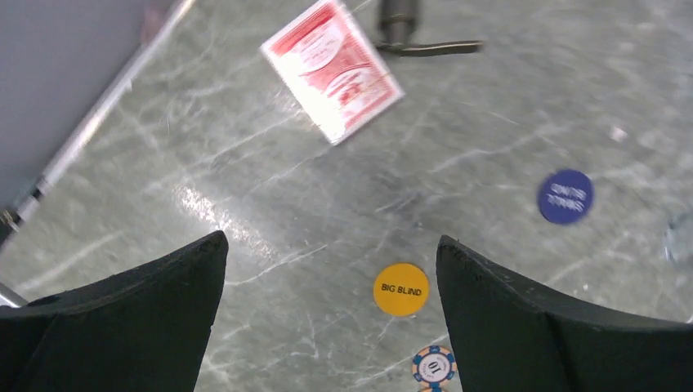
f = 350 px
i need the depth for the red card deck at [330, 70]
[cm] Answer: 26 centimeters.
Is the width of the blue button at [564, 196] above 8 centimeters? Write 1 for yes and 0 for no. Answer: 0
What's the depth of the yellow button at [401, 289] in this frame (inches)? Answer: 12 inches.
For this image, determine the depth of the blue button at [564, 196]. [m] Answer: 0.30 meters.
